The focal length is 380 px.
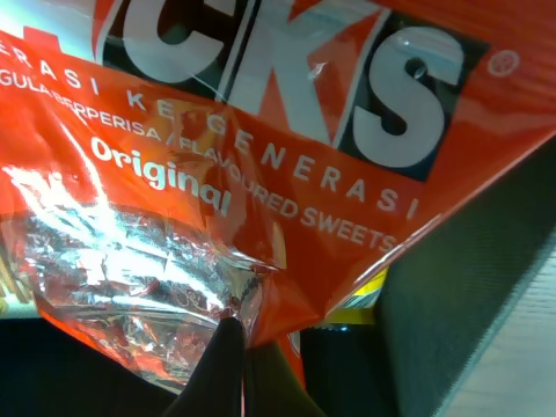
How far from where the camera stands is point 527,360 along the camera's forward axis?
268 millimetres

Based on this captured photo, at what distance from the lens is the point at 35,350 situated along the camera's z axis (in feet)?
0.506

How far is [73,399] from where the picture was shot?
0.471ft

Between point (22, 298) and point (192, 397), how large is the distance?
12.6 cm

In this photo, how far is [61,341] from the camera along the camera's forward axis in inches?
6.27

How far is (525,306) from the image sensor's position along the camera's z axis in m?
0.230

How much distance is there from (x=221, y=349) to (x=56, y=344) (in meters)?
0.125

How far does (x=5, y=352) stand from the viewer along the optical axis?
15.2 cm

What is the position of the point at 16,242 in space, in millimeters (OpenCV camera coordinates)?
(-88, 12, 118)

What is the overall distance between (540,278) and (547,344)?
2.78 inches

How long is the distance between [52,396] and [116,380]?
0.082 ft

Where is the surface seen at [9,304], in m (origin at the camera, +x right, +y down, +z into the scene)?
(-0.113, 0.041, 0.147)

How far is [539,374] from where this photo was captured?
281 millimetres

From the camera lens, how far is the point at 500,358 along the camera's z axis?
10.40 inches

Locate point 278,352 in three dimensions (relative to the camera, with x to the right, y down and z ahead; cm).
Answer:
(0.0, 2.9, 7.7)

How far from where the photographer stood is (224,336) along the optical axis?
3.16 inches
